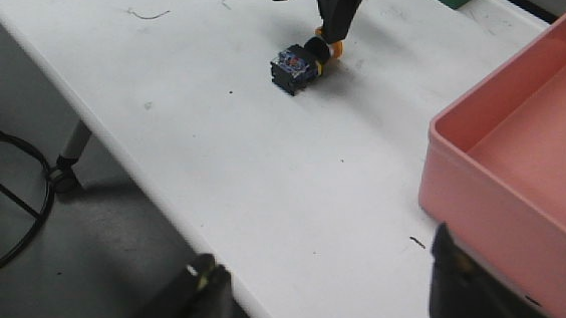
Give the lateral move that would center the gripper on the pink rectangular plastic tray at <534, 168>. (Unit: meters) 0.194 meters right
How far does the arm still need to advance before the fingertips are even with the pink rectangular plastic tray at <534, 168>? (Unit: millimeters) 328 millimeters
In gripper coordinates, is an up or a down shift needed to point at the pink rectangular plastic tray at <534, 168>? down
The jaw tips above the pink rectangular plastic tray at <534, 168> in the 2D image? no
